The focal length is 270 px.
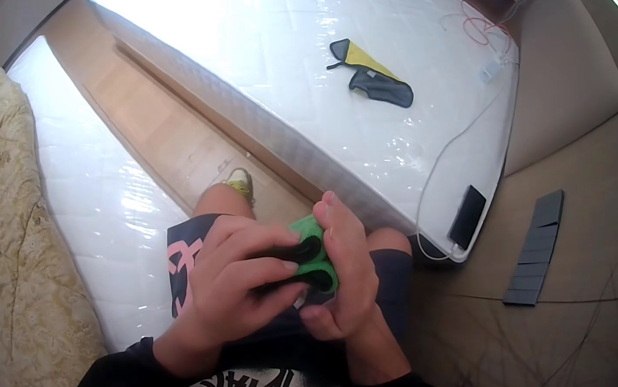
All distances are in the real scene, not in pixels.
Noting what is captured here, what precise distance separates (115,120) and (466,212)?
5.230 feet

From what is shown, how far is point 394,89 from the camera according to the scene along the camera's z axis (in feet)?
2.198

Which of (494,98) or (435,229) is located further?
(494,98)

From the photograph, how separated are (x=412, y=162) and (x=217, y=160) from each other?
824 mm

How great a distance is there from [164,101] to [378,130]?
3.598 feet

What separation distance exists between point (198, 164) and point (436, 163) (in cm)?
94.9

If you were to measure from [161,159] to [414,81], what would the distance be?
109.3 centimetres

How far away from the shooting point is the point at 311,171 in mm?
761

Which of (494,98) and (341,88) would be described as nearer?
(341,88)

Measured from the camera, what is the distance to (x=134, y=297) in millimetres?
484

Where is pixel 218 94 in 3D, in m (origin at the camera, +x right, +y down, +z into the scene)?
(-0.275, -0.302, 0.745)

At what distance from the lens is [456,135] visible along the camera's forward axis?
2.282 ft

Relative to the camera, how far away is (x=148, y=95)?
1.171 meters

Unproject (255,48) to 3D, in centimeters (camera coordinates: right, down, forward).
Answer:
(-15.1, -42.2, 68.4)

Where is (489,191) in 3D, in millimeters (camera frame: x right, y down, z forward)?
(550, 7, 677)

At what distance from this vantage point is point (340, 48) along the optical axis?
698mm

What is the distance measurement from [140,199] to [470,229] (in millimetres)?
865

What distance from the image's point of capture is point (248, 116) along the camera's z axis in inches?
28.78

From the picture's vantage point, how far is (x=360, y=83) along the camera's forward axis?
0.669m

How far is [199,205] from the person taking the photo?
1.750 ft
